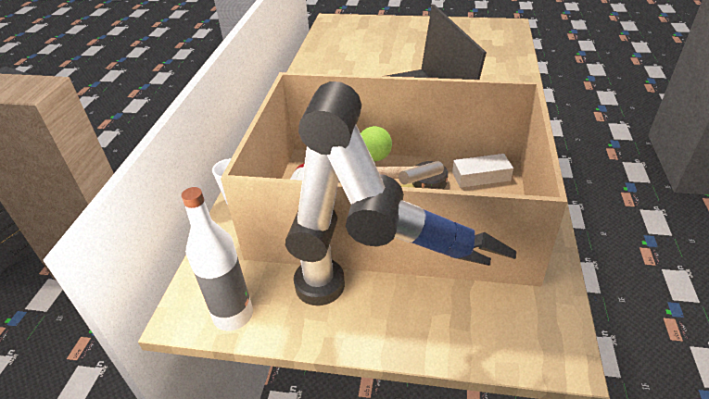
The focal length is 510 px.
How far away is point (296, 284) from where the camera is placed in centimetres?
97.1

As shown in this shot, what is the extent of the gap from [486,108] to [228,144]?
68.4 centimetres

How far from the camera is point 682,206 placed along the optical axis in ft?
8.049

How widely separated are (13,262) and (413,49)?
6.718 feet

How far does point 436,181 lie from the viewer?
117.1 centimetres

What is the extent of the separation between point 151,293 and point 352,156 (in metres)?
0.597

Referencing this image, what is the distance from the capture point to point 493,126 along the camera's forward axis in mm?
1209

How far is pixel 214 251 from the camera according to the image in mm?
815

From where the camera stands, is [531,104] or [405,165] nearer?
[531,104]

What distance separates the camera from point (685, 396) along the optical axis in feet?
5.753

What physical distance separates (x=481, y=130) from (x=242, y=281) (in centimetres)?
67.2

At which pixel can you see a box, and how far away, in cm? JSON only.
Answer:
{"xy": [482, 170], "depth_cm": 118.5}

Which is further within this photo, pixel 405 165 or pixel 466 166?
pixel 405 165

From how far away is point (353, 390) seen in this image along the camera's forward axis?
72.31 inches

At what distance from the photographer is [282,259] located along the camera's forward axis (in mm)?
1049

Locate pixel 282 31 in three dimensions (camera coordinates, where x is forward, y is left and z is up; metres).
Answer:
(1.770, 0.250, 0.580)

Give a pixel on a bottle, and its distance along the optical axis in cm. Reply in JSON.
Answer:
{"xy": [216, 266], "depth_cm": 82.6}

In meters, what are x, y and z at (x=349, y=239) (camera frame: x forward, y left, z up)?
(0.976, 0.009, -0.076)

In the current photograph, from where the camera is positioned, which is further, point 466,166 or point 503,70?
point 503,70
